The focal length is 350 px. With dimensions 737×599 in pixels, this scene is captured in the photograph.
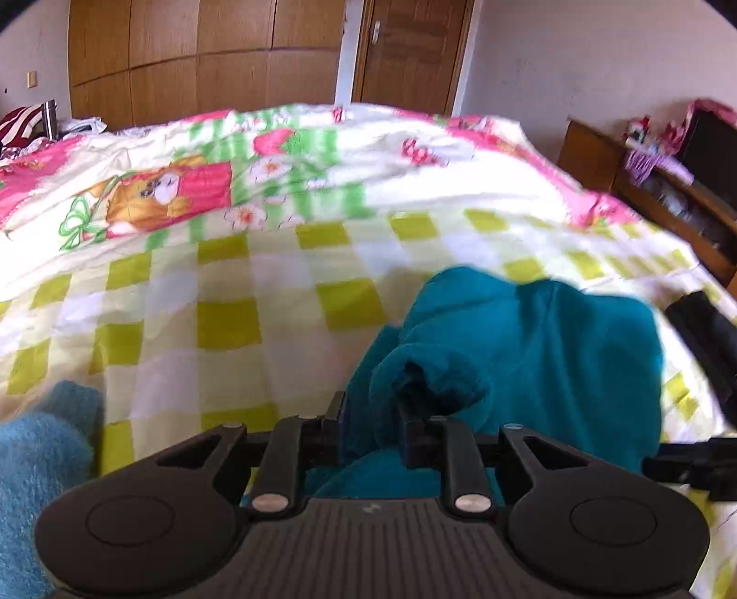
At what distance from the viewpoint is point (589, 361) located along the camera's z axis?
0.198m

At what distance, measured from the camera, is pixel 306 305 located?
0.966 ft

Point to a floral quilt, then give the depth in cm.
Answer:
(276, 161), 45.8 cm

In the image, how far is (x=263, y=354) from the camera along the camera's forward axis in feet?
0.820

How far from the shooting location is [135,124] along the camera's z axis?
1465mm

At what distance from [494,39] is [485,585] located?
302.3 cm

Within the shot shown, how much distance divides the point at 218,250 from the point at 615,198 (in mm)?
1418

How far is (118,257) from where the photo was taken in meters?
0.313

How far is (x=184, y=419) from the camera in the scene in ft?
0.631

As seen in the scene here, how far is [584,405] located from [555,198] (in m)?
0.489

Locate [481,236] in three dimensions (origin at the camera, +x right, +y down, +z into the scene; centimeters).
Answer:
(14.0, -7.9, 41.0)

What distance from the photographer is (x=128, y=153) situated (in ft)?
1.724

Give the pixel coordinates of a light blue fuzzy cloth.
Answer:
[39,462]

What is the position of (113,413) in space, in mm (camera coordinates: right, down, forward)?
(-175, 75, 179)

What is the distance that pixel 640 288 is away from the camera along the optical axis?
401mm

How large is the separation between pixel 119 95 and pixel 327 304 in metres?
2.060

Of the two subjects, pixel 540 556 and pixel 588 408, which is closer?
pixel 540 556

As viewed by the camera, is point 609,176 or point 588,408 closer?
point 588,408

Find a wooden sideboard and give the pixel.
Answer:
[656, 184]

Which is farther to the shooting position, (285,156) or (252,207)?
(285,156)
